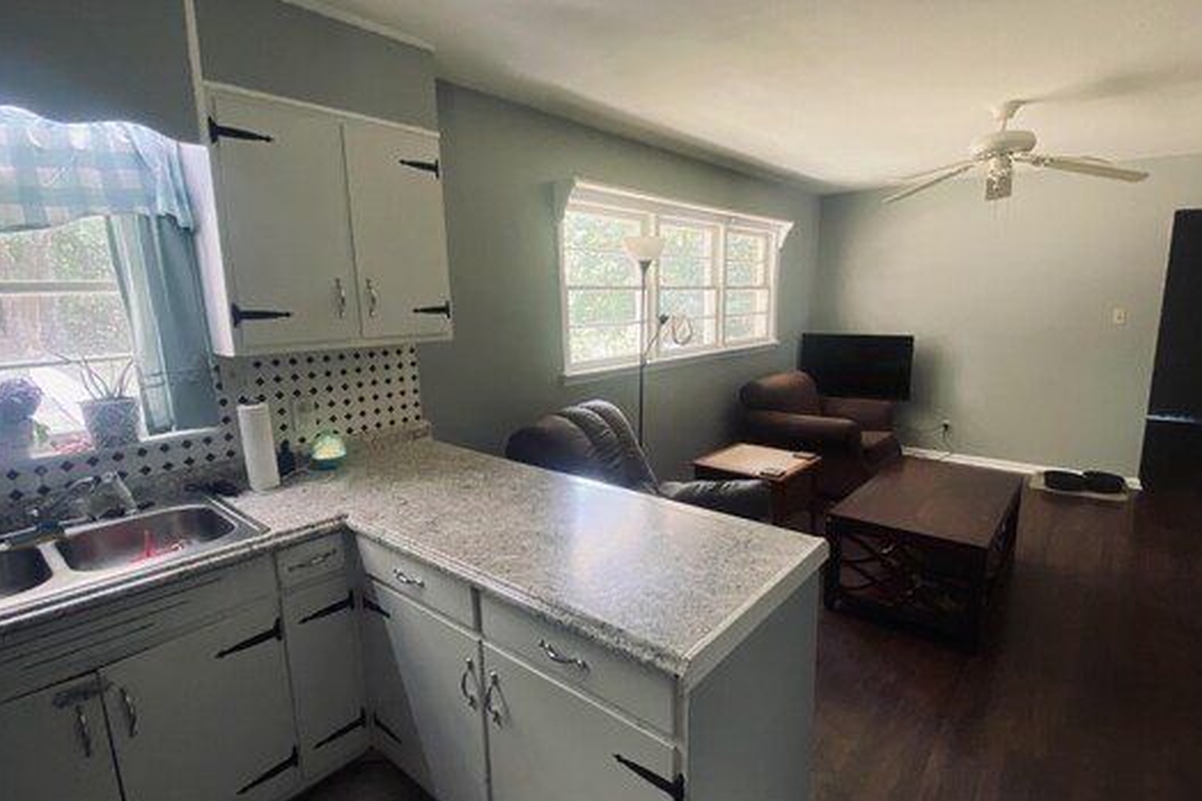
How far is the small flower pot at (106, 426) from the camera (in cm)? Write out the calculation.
Edge pixels: (84, 423), (140, 423)
Actual size: about 16.1 cm
Apparent size = 140 - 84 = 56 px
Focal length: about 590 px
Depth = focal length * actual size / apparent size = 590 * 16.1 / 56 = 169.6 cm
